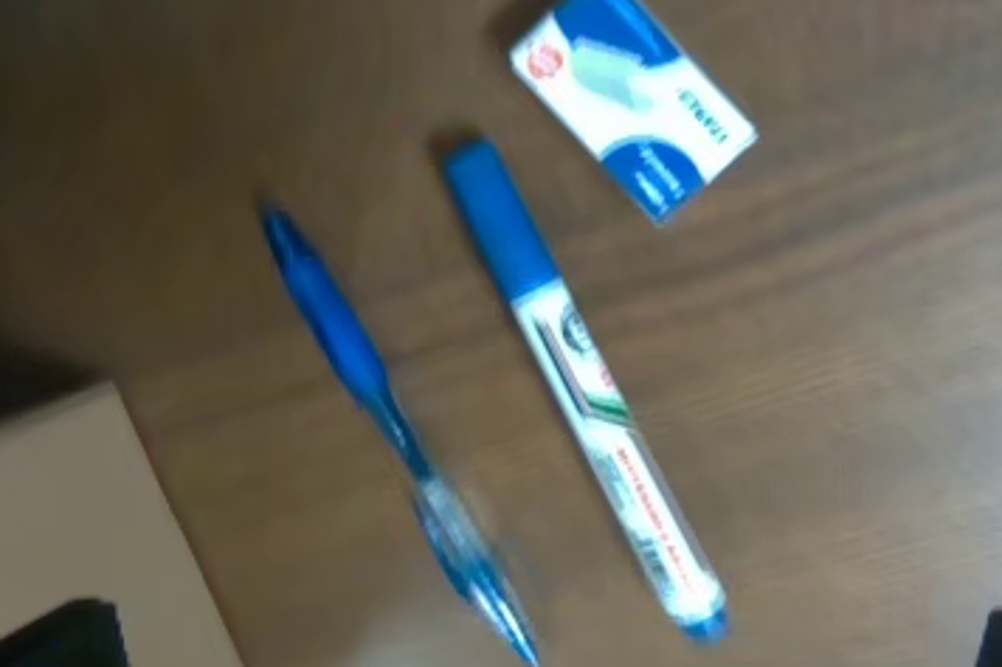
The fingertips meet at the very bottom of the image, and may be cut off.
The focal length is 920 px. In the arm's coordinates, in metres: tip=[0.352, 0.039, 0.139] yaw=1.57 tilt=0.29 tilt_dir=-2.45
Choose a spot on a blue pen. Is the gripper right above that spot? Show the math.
Blue pen: at (465, 555)
Spot straight below the gripper: (663, 331)
Error right in the image ≈ -0.052 m
Error up in the image ≈ -0.065 m
Image right, in the arm's axes = (cos(yaw), sin(yaw)) = (cos(1.57), sin(1.57)) = (0.001, 1.000)
Image up, in the arm's axes = (-sin(yaw), cos(yaw)) = (-1.000, 0.001)
Move = error right · image right + error up · image up = -0.052 · (0.001, 1.000) + (-0.065) · (-1.000, 0.001) = (0.065, -0.052) m
New position = tip + move = (0.352, 0.039) + (0.065, -0.052) = (0.417, -0.013) m
Length of the move = √(0.065² + (-0.052)²) = 0.083 m
Lined up (within 0.02 m)? 0.083 ≥ 0.02, so no
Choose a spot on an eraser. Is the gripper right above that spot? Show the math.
Eraser: at (603, 63)
Spot straight below the gripper: (663, 331)
Error right in the image ≈ -0.015 m
Error up in the image ≈ 0.066 m
Image right, in the arm's axes = (cos(yaw), sin(yaw)) = (cos(1.57), sin(1.57)) = (0.001, 1.000)
Image up, in the arm's axes = (-sin(yaw), cos(yaw)) = (-1.000, 0.001)
Move = error right · image right + error up · image up = -0.015 · (0.001, 1.000) + 0.066 · (-1.000, 0.001) = (-0.066, -0.015) m
New position = tip + move = (0.352, 0.039) + (-0.066, -0.015) = (0.286, 0.024) m
Length of the move = √((-0.066)² + (-0.015)²) = 0.068 m
Lined up (within 0.02 m)? 0.068 ≥ 0.02, so no
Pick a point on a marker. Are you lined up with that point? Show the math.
Marker: at (510, 243)
Spot straight below the gripper: (663, 331)
Error right in the image ≈ -0.037 m
Error up in the image ≈ 0.023 m
Image right, in the arm's axes = (cos(yaw), sin(yaw)) = (cos(1.57), sin(1.57)) = (0.001, 1.000)
Image up, in the arm's axes = (-sin(yaw), cos(yaw)) = (-1.000, 0.001)
Move = error right · image right + error up · image up = -0.037 · (0.001, 1.000) + 0.023 · (-1.000, 0.001) = (-0.023, -0.037) m
New position = tip + move = (0.352, 0.039) + (-0.023, -0.037) = (0.329, 0.002) m
Length of the move = √((-0.023)² + (-0.037)²) = 0.044 m
Lined up (within 0.02 m)? 0.044 ≥ 0.02, so no
